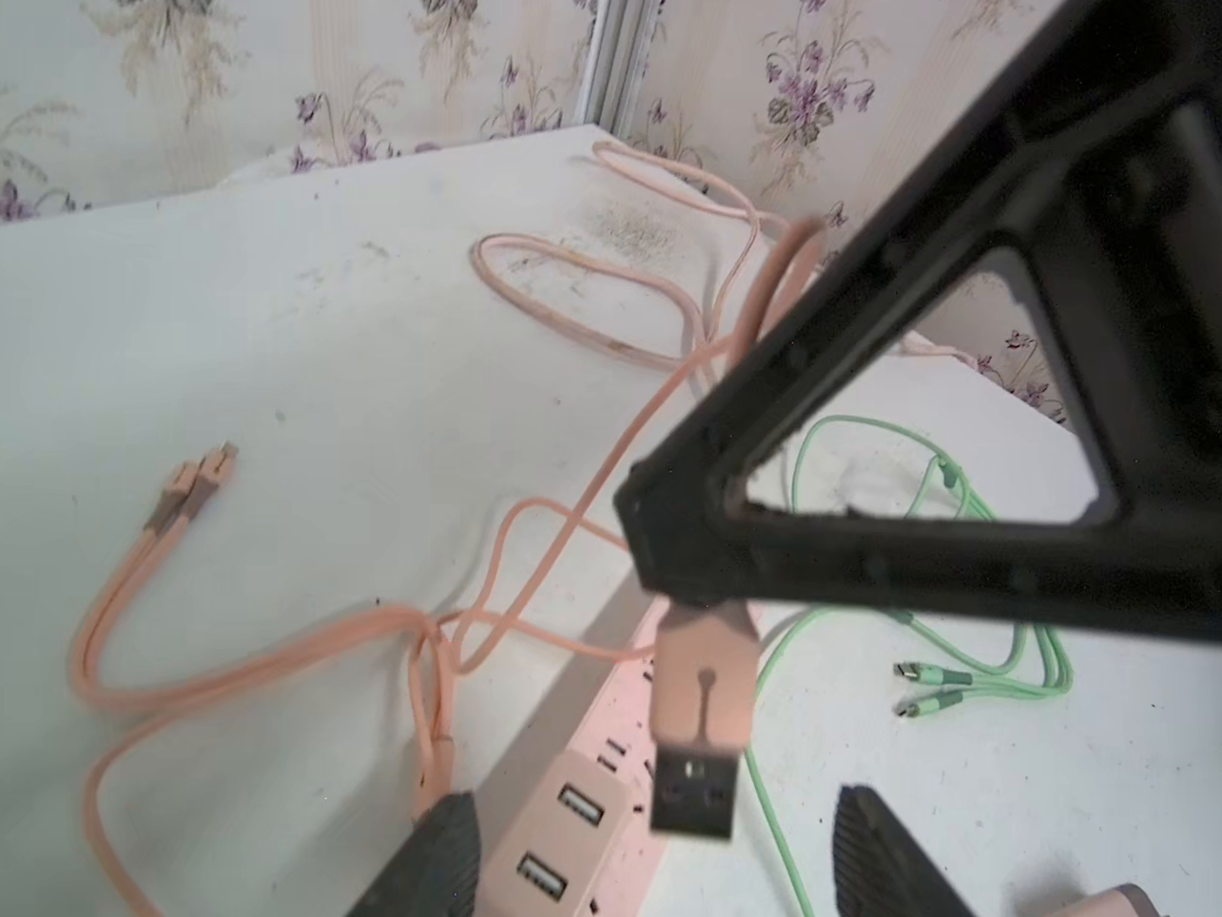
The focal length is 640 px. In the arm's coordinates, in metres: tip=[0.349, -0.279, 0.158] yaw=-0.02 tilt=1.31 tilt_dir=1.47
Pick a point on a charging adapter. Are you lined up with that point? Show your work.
Charging adapter: at (536, 884)
Where the gripper would land if lowered vertically: (663, 820)
Gap right in the image ≈ -0.009 m
Gap up in the image ≈ 0.014 m, after correcting for the viewing angle (in raw pixels, the point is below the landing spot)
Image right, in the arm's axes = (cos(yaw), sin(yaw)) = (cos(-0.02), sin(-0.02)) = (1.000, -0.020)
Image up, in the arm's axes = (-sin(yaw), cos(yaw)) = (0.020, 1.000)
Move = gap right × image right + gap up × image up = -0.009 × (1.000, -0.020) + 0.014 × (0.020, 1.000) = (-0.009, 0.014) m
New position = tip + move = (0.349, -0.279) + (-0.009, 0.014) = (0.340, -0.265) m
Length of the move = √((-0.009)² + 0.014²) = 0.017 m
Lined up (within 0.02 m)? 0.017 < 0.02, so yes
